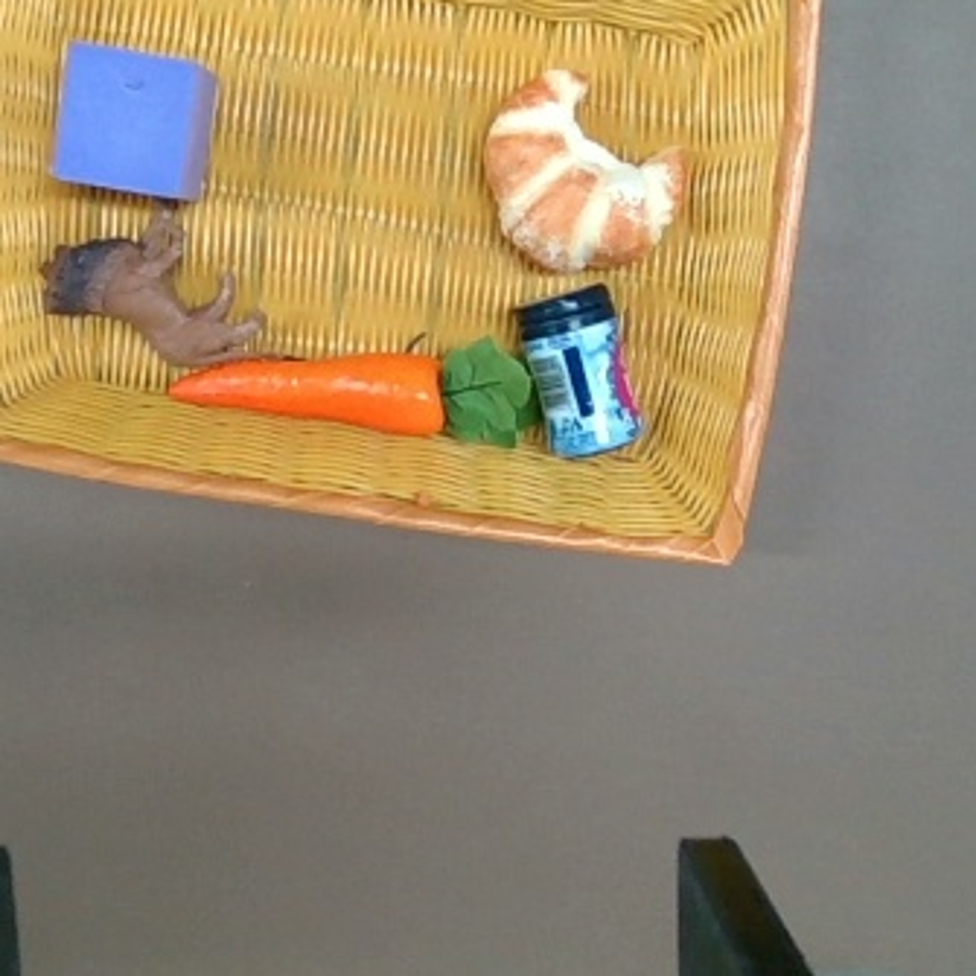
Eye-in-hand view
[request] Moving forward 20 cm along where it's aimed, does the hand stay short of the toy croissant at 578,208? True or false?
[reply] true
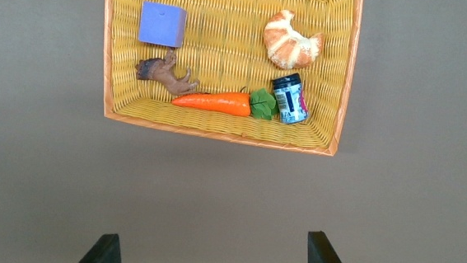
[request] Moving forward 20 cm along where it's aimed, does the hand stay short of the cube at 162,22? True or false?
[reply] true
